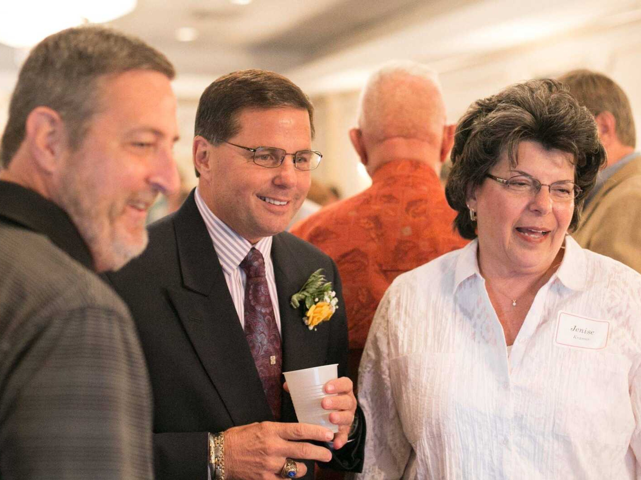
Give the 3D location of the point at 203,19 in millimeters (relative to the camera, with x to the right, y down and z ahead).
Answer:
(-1551, -2919, 9745)

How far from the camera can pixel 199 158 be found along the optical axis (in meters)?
1.99

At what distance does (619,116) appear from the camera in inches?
110

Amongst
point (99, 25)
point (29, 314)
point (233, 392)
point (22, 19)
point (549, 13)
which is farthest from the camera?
point (549, 13)

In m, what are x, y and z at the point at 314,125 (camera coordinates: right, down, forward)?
(-0.02, -0.33, 2.09)

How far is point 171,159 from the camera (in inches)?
46.1

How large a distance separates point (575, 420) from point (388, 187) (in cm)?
101

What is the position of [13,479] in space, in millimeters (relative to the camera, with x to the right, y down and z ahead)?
(-387, 303, 930)

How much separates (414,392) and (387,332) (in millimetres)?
197

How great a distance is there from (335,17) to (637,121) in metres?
4.39

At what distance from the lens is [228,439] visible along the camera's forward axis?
170 centimetres

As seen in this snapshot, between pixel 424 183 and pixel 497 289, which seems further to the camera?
pixel 424 183

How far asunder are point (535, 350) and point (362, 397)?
50cm

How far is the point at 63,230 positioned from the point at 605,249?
2.07m

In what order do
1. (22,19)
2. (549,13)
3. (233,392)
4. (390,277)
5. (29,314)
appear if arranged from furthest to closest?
(549,13)
(22,19)
(390,277)
(233,392)
(29,314)

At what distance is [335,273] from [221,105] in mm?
607

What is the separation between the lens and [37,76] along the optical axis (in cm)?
110

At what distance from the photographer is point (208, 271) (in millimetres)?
1857

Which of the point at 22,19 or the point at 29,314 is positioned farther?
the point at 22,19

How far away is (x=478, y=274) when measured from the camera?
197 centimetres

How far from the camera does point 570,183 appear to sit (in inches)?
74.1

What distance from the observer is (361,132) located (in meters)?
2.64

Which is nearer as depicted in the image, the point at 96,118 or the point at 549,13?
the point at 96,118
